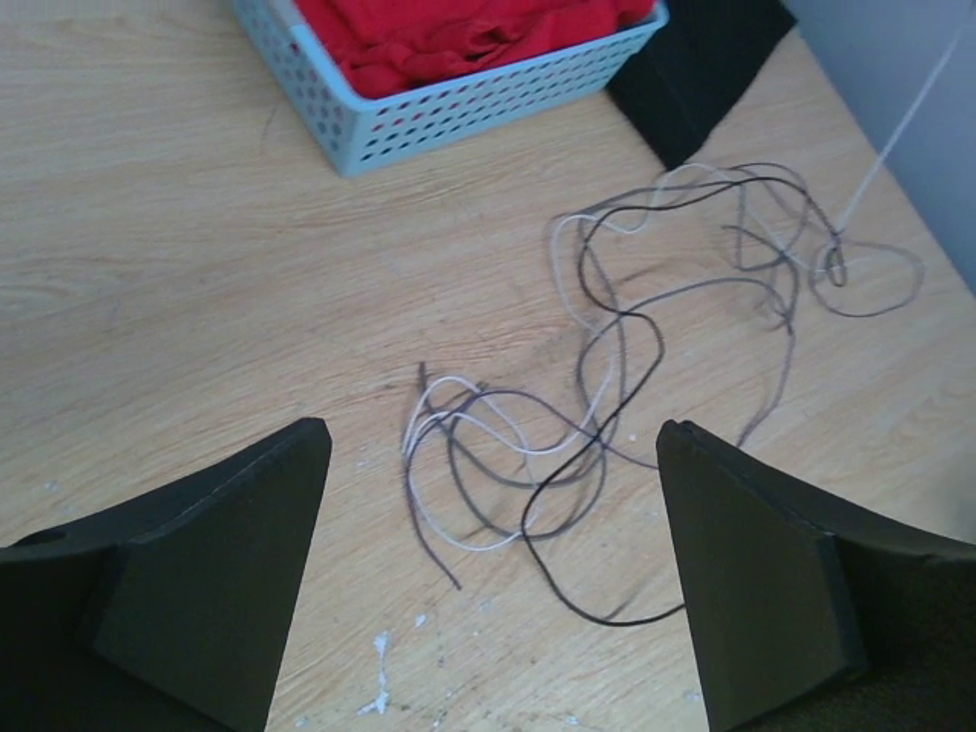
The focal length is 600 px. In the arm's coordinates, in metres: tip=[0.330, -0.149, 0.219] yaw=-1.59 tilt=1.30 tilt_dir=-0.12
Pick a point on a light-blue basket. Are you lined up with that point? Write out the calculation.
Light-blue basket: at (363, 136)
Where the gripper would land, going straight down: (346, 541)
Error right in the picture ≈ -0.018 m (as if seen from straight overhead; perspective puts the point's pixel right of the landing spot)
Error up in the picture ≈ 0.233 m
Picture right, in the arm's axes = (cos(yaw), sin(yaw)) = (cos(-1.59), sin(-1.59)) = (-0.019, -1.000)
Picture up, in the arm's axes = (-sin(yaw), cos(yaw)) = (1.000, -0.019)
Move = error right · picture right + error up · picture up = -0.018 · (-0.019, -1.000) + 0.233 · (1.000, -0.019) = (0.233, 0.014) m
Target = tip + move = (0.330, -0.149) + (0.233, 0.014) = (0.563, -0.135) m
Length of the move = √(0.233² + 0.014²) = 0.233 m
Lined up (within 0.02 m)? 0.233 ≥ 0.02, so no
